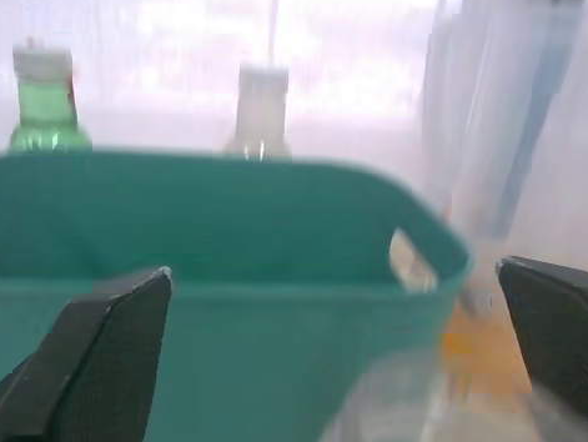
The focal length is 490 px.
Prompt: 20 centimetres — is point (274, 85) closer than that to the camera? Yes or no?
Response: No

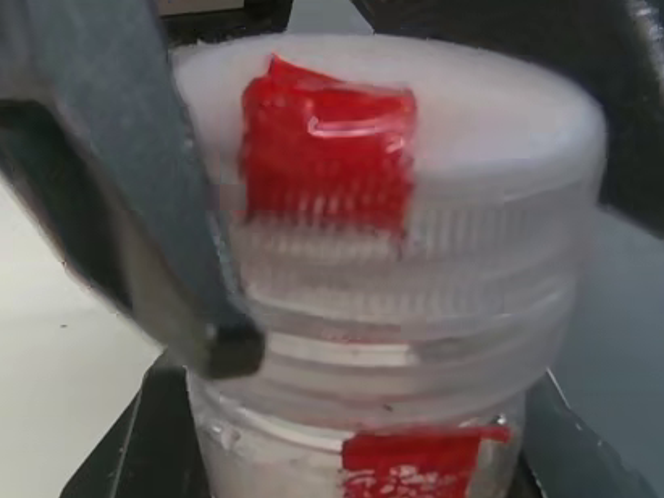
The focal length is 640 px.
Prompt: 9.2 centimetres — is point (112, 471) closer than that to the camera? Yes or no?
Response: Yes

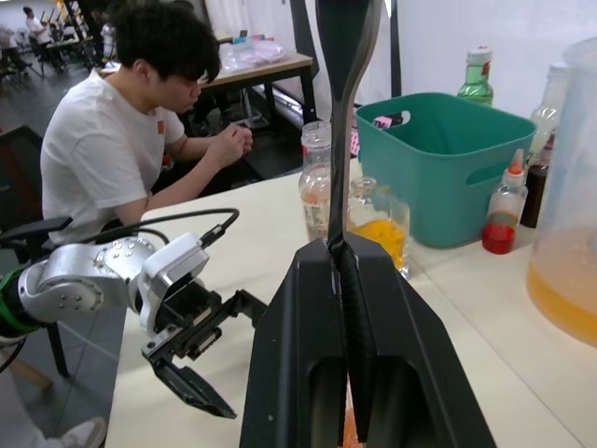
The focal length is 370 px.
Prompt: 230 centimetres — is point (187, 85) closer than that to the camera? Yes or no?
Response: Yes

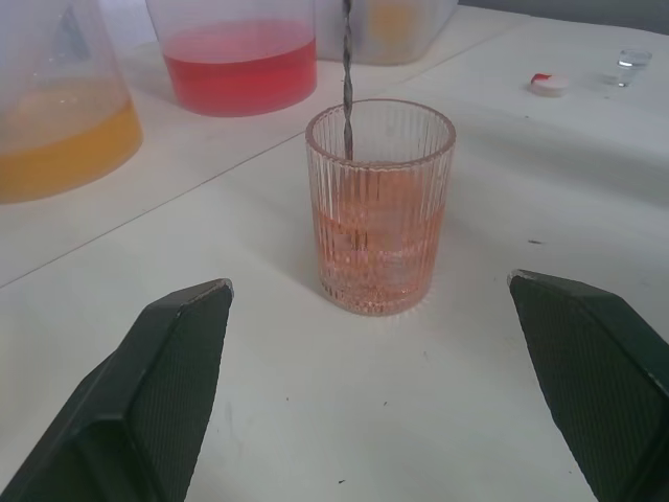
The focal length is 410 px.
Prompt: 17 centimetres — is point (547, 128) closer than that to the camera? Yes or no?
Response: No

